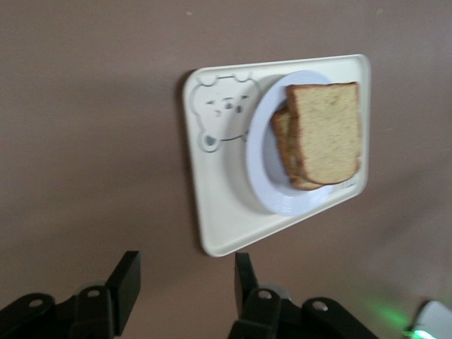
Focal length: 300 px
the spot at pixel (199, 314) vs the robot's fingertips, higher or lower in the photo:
Lower
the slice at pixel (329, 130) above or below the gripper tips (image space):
Above
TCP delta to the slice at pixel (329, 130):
Right: 19.6 centimeters, up: 8.8 centimeters, forward: 29.6 centimeters
